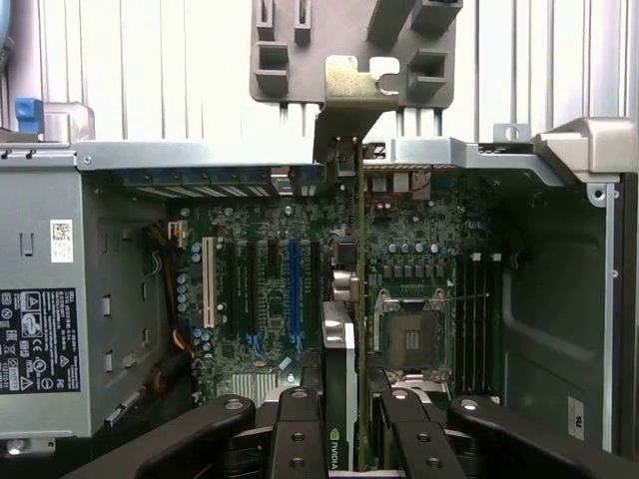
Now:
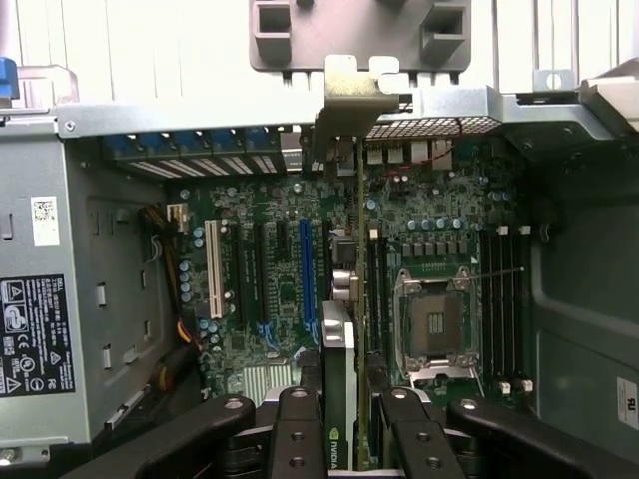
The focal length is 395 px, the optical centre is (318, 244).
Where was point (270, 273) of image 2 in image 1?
[260, 288]
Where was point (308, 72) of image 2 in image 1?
[303, 104]
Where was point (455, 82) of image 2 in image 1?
[439, 117]
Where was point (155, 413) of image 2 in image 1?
[149, 413]
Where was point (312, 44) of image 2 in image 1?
[307, 78]
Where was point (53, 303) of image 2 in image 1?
[65, 313]
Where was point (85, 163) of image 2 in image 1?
[98, 190]
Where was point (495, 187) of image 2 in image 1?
[471, 216]
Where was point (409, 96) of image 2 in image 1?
[383, 143]
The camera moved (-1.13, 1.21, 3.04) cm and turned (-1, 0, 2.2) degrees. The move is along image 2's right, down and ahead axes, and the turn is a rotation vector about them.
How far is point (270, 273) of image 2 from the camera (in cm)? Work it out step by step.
In image 1: (260, 288)
Lens distortion: small
With the camera's turn undone = (260, 288) rotated by (1, 0, -2.2) degrees = (262, 283)
Parallax in y = 283 - 273 = 10 px
Pixels from centre = 283 - 244 = 39 px
Depth = (focal length * move down - pixels from centre * move ahead) / parallax = (395 * 1.21 - 39 * 3.04) / 10 = (477.95 - 118.56) / 10 = 359.39 / 10 = 35.9 cm
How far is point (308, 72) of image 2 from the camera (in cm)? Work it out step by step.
In image 1: (303, 104)
Lens distortion: small
With the camera's turn undone = (303, 104) rotated by (1, 0, -2.2) degrees = (297, 97)
Parallax in y = 97 - 72 = 25 px
Pixels from centre = 97 - 244 = -147 px
Depth = (focal length * move down - pixels from centre * move ahead) / parallax = (395 * 1.21 - (-147) * 3.04) / 25 = (477.95 - (-446.88)) / 25 = 924.83 / 25 = 37.0 cm
